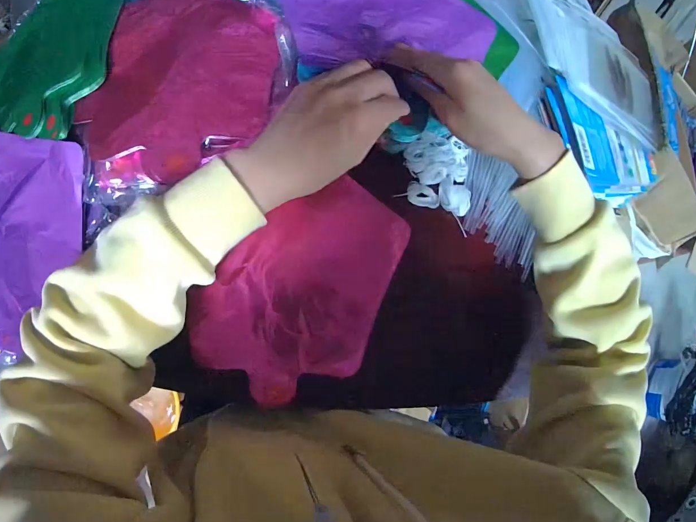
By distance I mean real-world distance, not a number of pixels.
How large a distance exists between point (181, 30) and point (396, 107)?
25.5cm

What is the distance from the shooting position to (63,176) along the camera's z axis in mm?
249

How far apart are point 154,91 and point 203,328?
23.6 centimetres

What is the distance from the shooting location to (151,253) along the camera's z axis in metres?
0.19

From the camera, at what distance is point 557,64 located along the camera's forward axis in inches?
11.47

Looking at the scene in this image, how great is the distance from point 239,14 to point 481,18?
278mm

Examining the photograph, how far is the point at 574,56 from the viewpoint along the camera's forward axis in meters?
0.29

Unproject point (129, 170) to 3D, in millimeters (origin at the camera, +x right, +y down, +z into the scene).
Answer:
(-187, -77, 251)

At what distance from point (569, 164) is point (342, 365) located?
0.27 meters

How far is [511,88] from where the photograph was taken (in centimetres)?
32.2

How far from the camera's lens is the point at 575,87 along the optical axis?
0.30m

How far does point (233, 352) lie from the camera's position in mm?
313

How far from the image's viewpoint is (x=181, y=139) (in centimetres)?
25.5

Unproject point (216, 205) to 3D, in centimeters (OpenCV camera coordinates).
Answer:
(-8.2, -3.5, 20.6)

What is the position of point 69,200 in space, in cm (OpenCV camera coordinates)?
(-26.5, -5.4, 25.2)

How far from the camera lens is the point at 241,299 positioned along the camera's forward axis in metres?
0.32
